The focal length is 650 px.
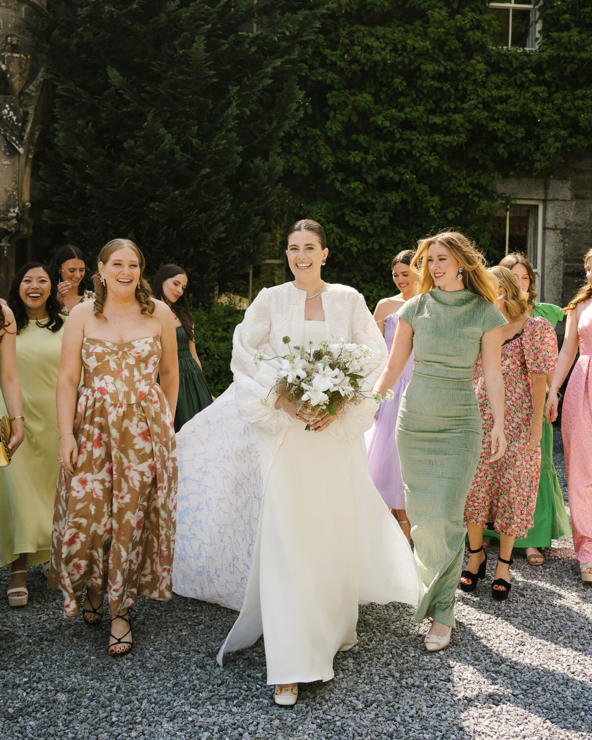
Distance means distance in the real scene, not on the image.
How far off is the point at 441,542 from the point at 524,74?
903cm

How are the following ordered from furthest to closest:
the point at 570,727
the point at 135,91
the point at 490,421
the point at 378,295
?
the point at 378,295, the point at 135,91, the point at 490,421, the point at 570,727

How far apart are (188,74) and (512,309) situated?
5195 millimetres

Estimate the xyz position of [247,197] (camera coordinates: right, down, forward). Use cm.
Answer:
(-63, -224, 841)

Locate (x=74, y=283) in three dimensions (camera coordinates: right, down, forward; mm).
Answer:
(-1781, -692, 5223)

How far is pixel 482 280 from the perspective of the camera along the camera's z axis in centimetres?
372

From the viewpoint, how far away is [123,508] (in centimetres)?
345

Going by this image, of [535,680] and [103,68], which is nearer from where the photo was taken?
[535,680]

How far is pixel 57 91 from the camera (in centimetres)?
755

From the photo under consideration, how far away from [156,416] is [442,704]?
2006 millimetres

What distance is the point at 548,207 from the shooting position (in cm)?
1066

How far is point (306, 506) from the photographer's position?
3252 millimetres

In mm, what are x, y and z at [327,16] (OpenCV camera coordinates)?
(477, -5306, 9750)

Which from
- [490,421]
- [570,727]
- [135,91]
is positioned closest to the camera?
[570,727]

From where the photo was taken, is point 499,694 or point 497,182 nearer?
point 499,694

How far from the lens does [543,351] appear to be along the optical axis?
4379mm

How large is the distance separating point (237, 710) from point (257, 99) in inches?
303

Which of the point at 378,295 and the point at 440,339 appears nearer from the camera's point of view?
the point at 440,339

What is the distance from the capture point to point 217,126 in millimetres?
7910

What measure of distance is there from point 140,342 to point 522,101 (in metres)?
8.81

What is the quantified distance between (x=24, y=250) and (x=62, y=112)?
213 centimetres

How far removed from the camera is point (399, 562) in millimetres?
3852

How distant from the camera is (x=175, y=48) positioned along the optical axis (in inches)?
314
